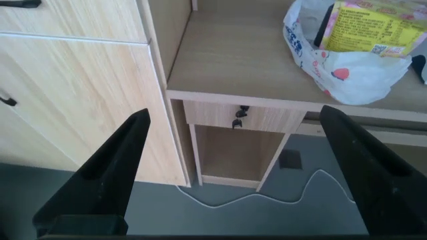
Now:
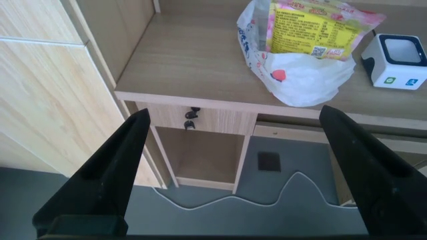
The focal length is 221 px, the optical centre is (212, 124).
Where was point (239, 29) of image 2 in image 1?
[287, 28]
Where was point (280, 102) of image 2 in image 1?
[334, 100]
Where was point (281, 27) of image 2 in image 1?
[343, 26]
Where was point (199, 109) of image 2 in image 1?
[248, 108]
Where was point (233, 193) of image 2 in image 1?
[257, 191]
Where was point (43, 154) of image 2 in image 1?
[73, 153]
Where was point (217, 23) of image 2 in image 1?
[257, 21]
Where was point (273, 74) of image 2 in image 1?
[334, 72]
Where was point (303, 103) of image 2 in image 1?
[361, 101]
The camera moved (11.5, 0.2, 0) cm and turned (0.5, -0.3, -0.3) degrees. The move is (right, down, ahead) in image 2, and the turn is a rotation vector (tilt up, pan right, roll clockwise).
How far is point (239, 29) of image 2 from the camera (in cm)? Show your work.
Match in image 1: (287, 28)
Lens distortion: small
Corrected for the turn = (287, 28) rotated by (-0.5, 0.3, 0.3) degrees = (289, 31)
Parallax in x = 289 - 239 = 50 px
Pixels from centre = 289 - 212 = 77 px
Depth = (focal length * move right - pixels from centre * move ahead) / parallax = (221 * 11.5 - 77 * 0) / 50 = (2541.5 - 0) / 50 = 2541.5 / 50 = 50.8 cm
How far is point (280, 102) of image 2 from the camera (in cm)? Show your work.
Match in image 1: (334, 100)
Lens distortion: small
Corrected for the turn = (334, 100) rotated by (-0.5, 0.3, 0.3) degrees = (336, 103)
Parallax in x = 336 - 280 = 56 px
Pixels from centre = 336 - 212 = 124 px
Depth = (focal length * move right - pixels from centre * move ahead) / parallax = (221 * 11.5 - 124 * 0) / 56 = (2541.5 - 0) / 56 = 2541.5 / 56 = 45.4 cm
